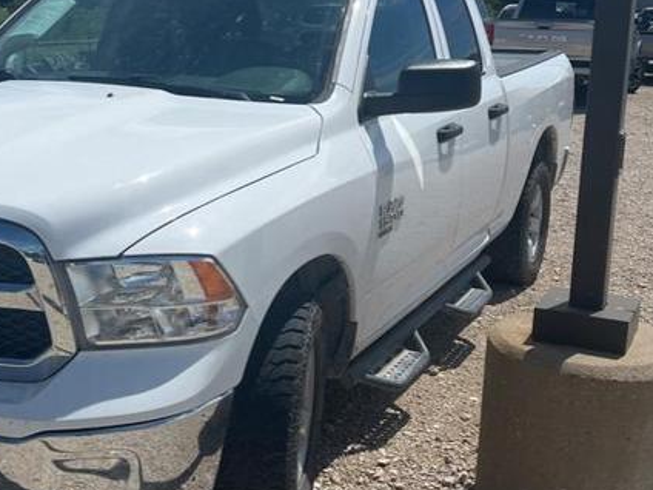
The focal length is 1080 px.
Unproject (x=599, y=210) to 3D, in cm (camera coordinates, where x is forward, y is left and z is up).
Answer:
(370, -91, 12)

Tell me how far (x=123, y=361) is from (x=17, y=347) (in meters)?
0.30

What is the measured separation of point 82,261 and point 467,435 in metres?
2.28

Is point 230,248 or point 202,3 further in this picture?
point 202,3

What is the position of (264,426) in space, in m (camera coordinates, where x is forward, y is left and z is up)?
(3.15, 0.18, -0.53)

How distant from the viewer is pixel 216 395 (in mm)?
2876

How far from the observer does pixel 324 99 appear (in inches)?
148

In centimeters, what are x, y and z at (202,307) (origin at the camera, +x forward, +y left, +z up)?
(283, 33, -17)

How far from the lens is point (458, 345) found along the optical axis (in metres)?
5.61

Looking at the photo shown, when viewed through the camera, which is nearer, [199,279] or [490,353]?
[199,279]

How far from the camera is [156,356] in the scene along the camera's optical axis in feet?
9.10

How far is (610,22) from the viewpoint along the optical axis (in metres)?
3.54

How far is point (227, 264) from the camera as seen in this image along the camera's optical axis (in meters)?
2.88

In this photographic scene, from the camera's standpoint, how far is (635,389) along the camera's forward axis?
344 centimetres

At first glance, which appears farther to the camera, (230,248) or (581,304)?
(581,304)

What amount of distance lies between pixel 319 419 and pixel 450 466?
2.69 feet

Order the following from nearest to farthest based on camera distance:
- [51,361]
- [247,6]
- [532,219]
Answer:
[51,361] < [247,6] < [532,219]

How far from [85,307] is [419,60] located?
2.44m

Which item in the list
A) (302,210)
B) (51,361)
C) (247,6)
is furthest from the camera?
(247,6)

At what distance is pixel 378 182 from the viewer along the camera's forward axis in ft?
12.5

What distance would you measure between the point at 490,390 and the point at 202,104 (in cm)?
139

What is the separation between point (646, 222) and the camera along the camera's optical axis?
884 cm

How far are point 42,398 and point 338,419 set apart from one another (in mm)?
2051
